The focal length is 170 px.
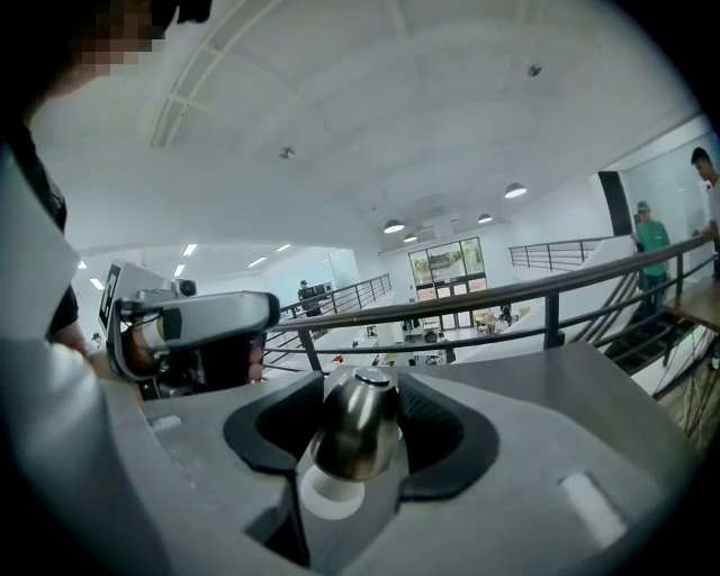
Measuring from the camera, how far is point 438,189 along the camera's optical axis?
423.8 centimetres

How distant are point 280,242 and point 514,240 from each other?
7.552m

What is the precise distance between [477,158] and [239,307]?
4.991 m

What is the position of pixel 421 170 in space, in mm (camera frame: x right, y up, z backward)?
(1401, 2780, -3397)

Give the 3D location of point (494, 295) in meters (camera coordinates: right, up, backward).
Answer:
(0.559, -0.029, -0.608)

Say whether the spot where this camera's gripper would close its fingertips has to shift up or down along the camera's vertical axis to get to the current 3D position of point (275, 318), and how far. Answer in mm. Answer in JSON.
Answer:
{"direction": "up", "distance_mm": 33}

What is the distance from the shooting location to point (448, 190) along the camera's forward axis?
4330 millimetres

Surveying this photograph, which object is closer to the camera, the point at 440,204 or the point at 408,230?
the point at 440,204

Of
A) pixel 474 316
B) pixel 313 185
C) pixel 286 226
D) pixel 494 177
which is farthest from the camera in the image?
pixel 474 316

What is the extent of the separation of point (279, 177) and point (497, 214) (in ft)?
22.759

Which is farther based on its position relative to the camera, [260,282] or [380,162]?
[260,282]

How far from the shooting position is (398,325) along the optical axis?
713.2 cm

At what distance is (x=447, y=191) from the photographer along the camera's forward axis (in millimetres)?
4371

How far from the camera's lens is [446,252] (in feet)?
20.346

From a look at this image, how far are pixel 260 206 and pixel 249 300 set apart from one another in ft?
9.605

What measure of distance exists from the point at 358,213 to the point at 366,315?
4668 mm

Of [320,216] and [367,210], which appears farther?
[367,210]

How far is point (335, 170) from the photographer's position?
2.982 metres

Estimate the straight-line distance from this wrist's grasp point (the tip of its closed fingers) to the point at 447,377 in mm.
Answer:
638

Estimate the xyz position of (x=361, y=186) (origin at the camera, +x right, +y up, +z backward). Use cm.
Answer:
(-0.1, 243.7, -367.6)

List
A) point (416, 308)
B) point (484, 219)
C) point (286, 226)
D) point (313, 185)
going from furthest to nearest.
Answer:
point (484, 219), point (313, 185), point (286, 226), point (416, 308)

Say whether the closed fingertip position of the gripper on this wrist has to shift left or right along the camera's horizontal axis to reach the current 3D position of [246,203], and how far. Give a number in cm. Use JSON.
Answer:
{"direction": "left", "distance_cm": 167.3}

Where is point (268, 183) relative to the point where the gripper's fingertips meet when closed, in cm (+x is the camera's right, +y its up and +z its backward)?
(-151.2, 175.5, -219.0)

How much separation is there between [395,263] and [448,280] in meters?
2.265

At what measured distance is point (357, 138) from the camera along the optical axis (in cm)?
230.6

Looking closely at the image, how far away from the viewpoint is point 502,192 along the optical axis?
14.409 ft

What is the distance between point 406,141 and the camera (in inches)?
98.36
